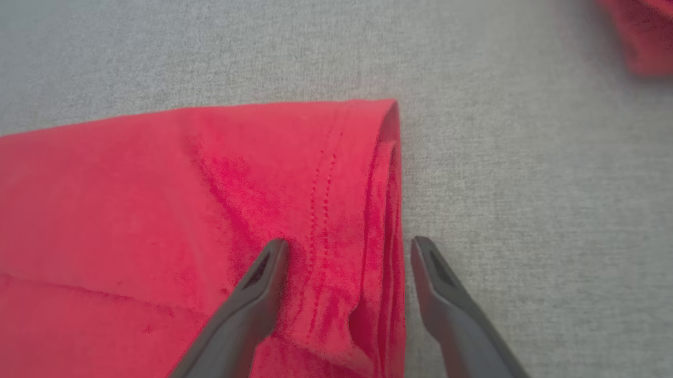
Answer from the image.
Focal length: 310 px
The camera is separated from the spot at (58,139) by 14.6 cm.
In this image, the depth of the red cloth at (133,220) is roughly 12.1 cm.
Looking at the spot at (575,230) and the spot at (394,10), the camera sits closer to the spot at (575,230).
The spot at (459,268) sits 9.8 cm from the camera.
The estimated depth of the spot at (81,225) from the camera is 12.7 cm.
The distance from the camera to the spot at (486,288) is 9.4 cm.
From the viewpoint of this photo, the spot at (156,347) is 11.1 cm away.
